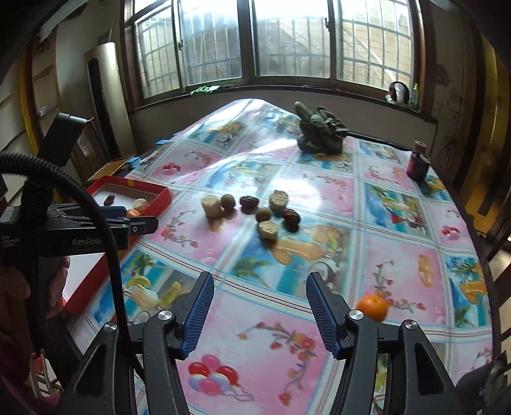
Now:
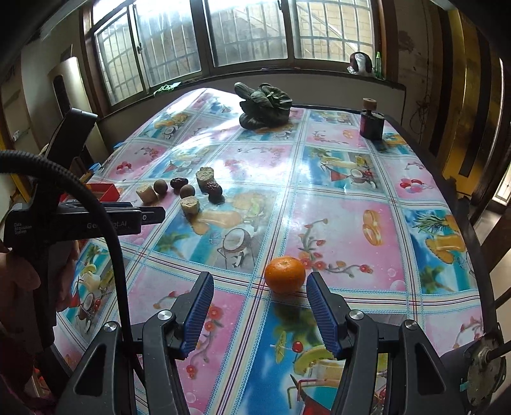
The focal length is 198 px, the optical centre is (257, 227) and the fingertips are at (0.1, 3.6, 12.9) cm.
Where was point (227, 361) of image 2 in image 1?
[320, 388]
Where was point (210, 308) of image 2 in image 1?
[302, 339]
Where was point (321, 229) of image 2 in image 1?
[389, 270]
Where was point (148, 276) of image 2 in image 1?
[227, 302]
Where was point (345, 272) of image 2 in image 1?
[407, 308]
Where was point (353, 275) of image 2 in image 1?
[413, 311]
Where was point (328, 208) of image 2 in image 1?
[392, 250]
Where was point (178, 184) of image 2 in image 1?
[250, 203]
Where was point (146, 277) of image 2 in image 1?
[224, 304]
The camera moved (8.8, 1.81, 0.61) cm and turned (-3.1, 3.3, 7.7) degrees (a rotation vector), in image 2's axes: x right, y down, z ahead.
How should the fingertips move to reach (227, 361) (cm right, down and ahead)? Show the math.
Match in image 1: (320, 388)
Lens distortion: too large to triangulate
Depth ~ 12.7 cm
Right of the camera ~ -2.3 cm
Down from the camera ~ 10.5 cm
From the fingertips = (right, down, depth) - fingertips = (-2.3, 10.5, 12.7) - (0.1, 3.6, 12.9) = (-2.4, 6.9, -0.2) cm
Would closing now pinch that exact spot? no
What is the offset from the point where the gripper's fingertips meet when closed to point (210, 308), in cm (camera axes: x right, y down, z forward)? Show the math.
Match in image 1: (302, 339)
Lens distortion: too large to triangulate
Depth ~ 16.1 cm
Right of the camera ~ -4.1 cm
Down from the camera ~ 7.2 cm
From the fingertips = (right, down, depth) - fingertips = (-4.1, 7.2, 16.1) - (0.1, 3.6, 12.9) = (-4.2, 3.6, 3.2) cm
Would closing now pinch that exact spot? no
